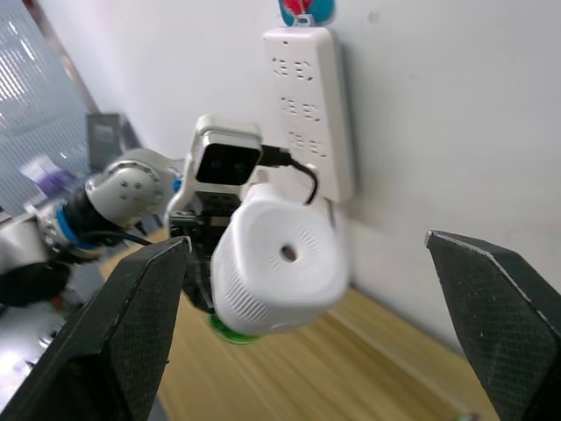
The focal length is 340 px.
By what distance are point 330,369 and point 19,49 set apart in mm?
1318

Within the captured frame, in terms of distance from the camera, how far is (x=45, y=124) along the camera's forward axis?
118.3cm

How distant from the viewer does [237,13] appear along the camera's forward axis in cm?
39.5

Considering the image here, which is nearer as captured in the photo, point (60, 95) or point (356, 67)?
point (356, 67)

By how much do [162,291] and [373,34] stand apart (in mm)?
275

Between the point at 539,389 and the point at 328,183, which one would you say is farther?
the point at 328,183

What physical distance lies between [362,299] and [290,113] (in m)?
0.284

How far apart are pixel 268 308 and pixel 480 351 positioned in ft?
0.229

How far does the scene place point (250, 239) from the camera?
13.4cm

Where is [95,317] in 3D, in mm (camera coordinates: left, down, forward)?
(34, 20, 61)

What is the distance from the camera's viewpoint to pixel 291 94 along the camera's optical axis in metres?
0.348

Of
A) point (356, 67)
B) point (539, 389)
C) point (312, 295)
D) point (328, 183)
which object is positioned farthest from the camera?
point (328, 183)

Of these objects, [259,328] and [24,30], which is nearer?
[259,328]

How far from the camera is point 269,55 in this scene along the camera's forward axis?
0.342m

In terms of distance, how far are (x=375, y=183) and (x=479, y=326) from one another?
0.301 meters

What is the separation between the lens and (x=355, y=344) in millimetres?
432

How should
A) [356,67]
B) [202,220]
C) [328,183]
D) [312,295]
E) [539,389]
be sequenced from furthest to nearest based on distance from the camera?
[328,183]
[356,67]
[202,220]
[312,295]
[539,389]

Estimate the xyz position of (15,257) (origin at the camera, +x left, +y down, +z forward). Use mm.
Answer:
(262, 47, 333)

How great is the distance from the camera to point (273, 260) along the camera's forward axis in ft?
0.444

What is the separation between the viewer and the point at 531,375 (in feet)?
0.203

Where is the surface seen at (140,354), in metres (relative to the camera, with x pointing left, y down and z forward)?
(0.028, 0.029, 0.068)

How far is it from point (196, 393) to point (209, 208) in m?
0.283

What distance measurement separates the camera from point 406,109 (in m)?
0.291
